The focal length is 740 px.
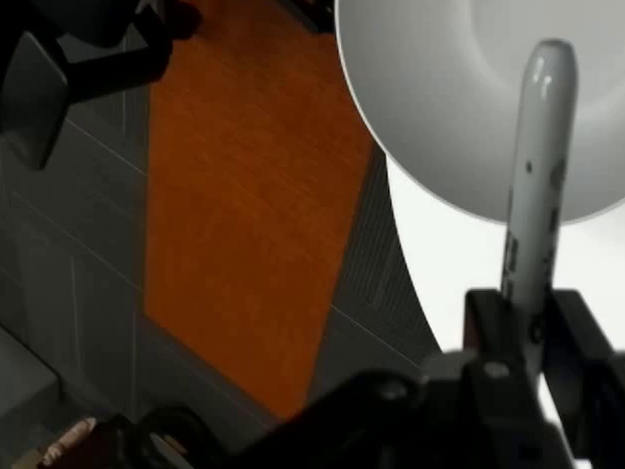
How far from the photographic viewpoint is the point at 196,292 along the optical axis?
197.0 cm

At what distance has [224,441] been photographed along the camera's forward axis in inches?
88.40

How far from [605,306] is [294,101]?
43.70 inches

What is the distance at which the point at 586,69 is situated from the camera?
1.150ft

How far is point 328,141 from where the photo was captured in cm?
145.2

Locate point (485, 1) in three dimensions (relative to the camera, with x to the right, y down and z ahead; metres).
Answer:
(0.088, -0.118, 0.369)

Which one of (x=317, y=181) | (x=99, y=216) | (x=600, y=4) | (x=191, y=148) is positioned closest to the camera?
(x=600, y=4)

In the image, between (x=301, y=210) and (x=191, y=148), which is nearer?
(x=301, y=210)

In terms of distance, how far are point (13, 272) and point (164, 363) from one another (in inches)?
27.29

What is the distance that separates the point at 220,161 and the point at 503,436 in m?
1.602

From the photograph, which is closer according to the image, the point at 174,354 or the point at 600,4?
the point at 600,4

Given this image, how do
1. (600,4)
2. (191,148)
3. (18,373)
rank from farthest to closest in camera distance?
(18,373), (191,148), (600,4)

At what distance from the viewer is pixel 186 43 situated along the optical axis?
5.158 ft

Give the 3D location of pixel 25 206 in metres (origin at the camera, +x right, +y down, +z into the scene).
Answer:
(-0.853, -0.082, 2.316)

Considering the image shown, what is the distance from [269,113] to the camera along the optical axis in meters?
1.518

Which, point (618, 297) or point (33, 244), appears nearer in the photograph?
point (618, 297)

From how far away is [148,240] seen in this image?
1.993m

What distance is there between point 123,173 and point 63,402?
1285mm

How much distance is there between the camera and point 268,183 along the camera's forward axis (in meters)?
1.609

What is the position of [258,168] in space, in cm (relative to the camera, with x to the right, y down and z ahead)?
(-11.3, -14.2, 160.8)

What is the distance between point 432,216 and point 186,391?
189.9 cm

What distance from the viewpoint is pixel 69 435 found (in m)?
2.610

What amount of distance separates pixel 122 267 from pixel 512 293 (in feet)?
6.750
